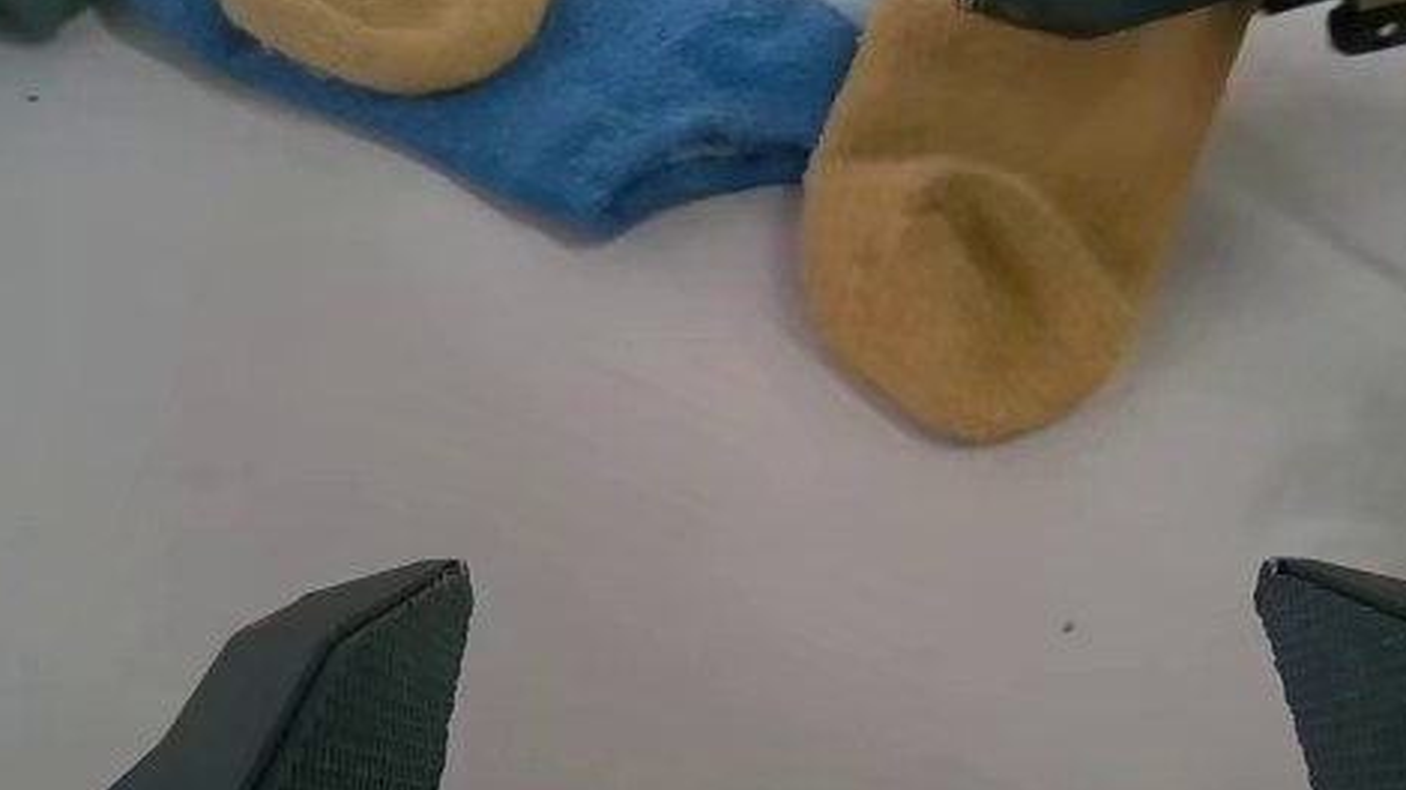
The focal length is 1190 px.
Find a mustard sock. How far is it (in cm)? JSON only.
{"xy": [997, 240], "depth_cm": 22.2}
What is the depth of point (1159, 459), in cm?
20.7
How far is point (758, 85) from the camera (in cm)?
24.0
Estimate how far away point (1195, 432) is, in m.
0.212
